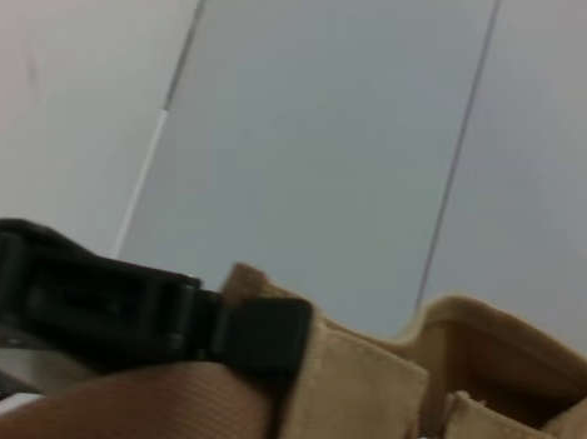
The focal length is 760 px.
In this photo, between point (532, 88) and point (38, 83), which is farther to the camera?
point (38, 83)

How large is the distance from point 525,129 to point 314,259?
22.2 centimetres

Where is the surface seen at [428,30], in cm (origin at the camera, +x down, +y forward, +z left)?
(-18.1, 72.7, -13.0)

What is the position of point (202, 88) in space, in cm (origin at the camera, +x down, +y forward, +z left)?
(-15.1, 88.0, 10.5)

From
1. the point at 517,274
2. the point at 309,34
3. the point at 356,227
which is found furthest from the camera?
the point at 309,34

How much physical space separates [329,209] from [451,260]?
0.454 feet

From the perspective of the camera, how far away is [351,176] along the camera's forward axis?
72.0cm

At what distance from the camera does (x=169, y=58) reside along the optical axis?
89.7 centimetres

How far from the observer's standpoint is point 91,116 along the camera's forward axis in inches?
32.80

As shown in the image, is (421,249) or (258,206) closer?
(421,249)

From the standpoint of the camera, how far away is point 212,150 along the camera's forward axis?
837mm

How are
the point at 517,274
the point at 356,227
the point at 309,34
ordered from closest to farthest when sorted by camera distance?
the point at 517,274 → the point at 356,227 → the point at 309,34

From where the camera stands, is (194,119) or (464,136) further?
(194,119)

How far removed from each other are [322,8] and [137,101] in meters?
0.234

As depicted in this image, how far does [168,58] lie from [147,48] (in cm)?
2.9

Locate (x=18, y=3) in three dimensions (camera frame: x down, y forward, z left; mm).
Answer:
(-214, 771, 271)

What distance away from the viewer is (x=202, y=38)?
90.9 centimetres

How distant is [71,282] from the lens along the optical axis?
18.4 cm

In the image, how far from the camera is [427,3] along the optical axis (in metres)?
0.740

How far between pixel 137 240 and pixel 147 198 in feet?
0.167

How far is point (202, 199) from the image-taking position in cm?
82.0

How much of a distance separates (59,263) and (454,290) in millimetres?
482

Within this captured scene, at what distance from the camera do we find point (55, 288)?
0.184 m
